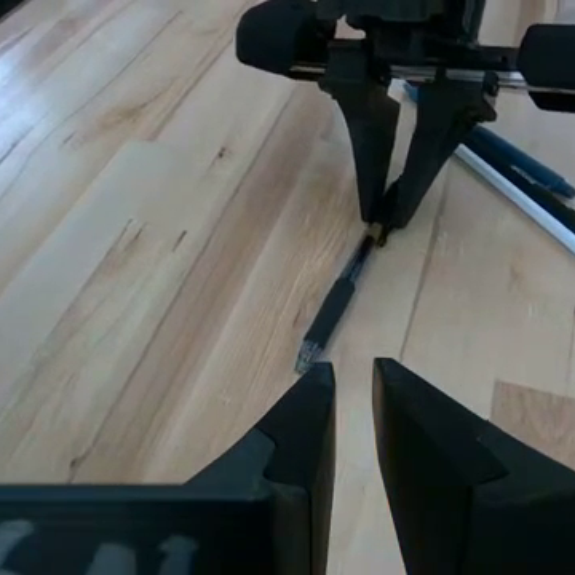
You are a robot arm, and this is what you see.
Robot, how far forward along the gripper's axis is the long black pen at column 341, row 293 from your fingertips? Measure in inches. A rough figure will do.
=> 6 in
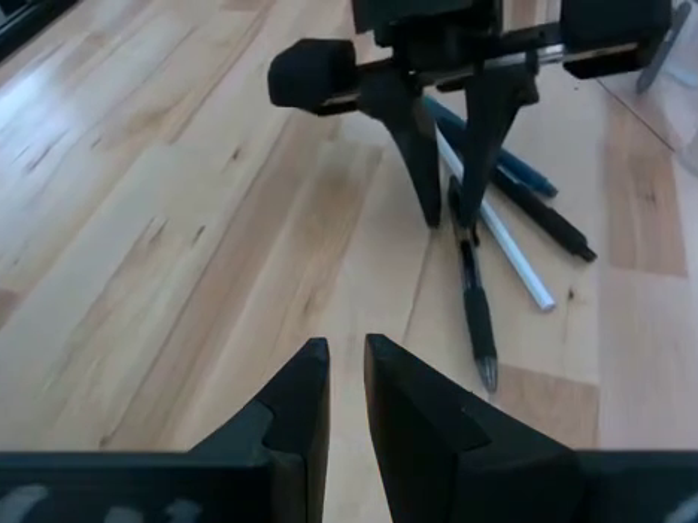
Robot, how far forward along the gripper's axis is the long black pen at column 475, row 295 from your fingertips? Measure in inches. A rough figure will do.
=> 5 in
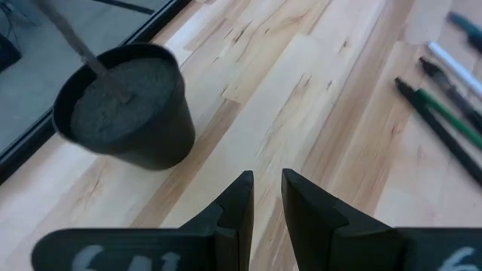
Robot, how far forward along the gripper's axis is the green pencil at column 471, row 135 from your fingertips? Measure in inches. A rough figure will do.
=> 5 in
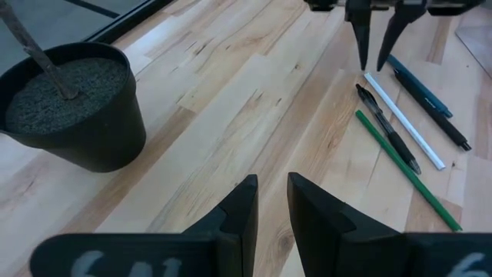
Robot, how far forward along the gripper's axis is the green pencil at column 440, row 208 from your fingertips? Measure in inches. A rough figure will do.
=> 5 in
